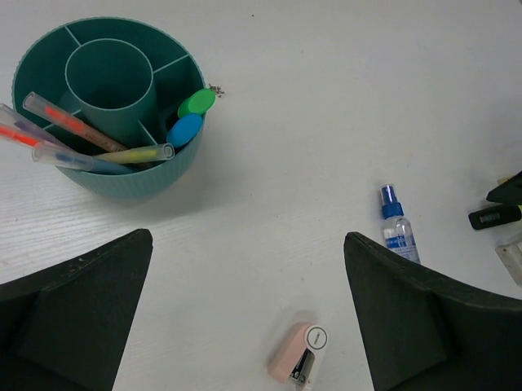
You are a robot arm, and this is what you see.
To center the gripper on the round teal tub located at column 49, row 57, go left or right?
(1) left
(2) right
1
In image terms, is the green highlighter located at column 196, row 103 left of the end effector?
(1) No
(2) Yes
2
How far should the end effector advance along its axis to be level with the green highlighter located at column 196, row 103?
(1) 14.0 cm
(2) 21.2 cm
1
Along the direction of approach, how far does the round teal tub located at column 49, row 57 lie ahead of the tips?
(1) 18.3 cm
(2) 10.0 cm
1
